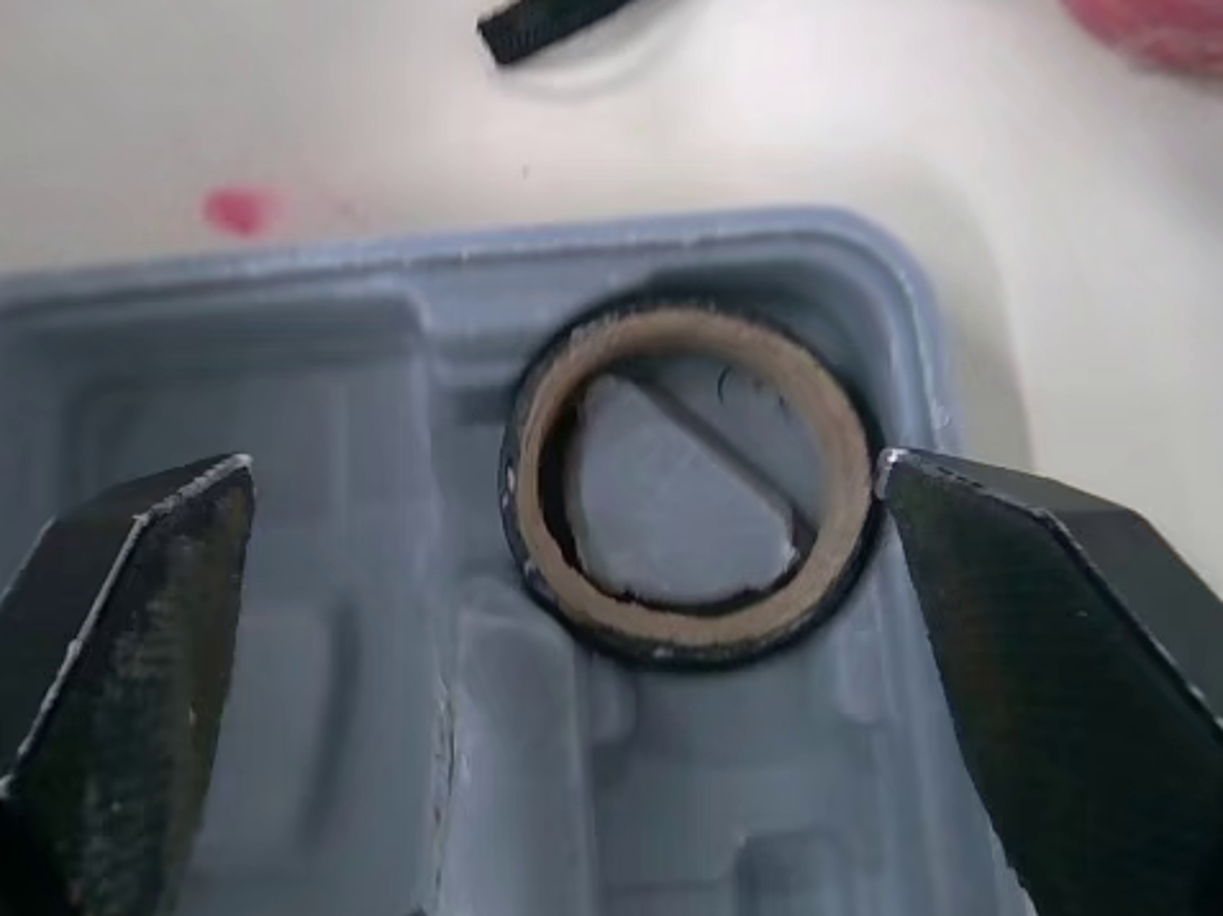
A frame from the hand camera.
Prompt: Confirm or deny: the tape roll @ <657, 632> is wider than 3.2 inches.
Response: No

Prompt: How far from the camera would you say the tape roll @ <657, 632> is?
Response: Somewhere near 4 inches.

